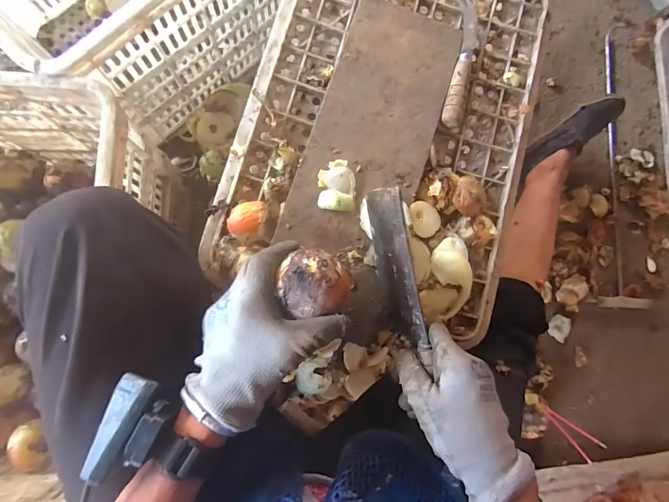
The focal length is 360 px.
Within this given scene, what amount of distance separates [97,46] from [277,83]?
0.221 meters

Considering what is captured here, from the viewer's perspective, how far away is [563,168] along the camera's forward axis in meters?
0.652

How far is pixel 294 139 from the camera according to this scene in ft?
1.388

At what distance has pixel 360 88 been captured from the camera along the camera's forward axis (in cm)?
43.5

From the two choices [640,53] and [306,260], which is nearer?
[306,260]

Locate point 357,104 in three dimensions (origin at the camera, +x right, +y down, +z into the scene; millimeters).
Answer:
(28, -177, 432)

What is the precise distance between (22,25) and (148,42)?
0.348m

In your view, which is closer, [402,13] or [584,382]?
[402,13]

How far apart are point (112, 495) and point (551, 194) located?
2.427 feet

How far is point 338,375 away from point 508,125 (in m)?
0.436

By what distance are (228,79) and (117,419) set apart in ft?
1.947

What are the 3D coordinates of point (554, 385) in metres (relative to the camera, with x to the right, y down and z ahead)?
(0.430, 0.260, 0.696)

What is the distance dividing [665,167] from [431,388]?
0.833 metres

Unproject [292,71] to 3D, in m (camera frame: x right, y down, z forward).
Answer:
(-0.050, -0.215, 0.431)

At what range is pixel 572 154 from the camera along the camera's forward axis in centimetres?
65.9

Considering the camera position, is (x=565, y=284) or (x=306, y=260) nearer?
(x=306, y=260)

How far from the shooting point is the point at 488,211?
43.5 cm

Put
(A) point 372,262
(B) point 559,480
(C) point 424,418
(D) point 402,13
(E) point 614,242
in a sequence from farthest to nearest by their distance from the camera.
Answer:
(E) point 614,242 > (B) point 559,480 > (D) point 402,13 > (A) point 372,262 > (C) point 424,418

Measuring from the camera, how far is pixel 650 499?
0.677m

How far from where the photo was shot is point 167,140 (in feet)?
2.131

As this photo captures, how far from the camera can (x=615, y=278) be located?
0.738 metres

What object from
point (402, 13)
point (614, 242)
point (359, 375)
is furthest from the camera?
point (614, 242)

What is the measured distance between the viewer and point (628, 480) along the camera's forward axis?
0.676 meters
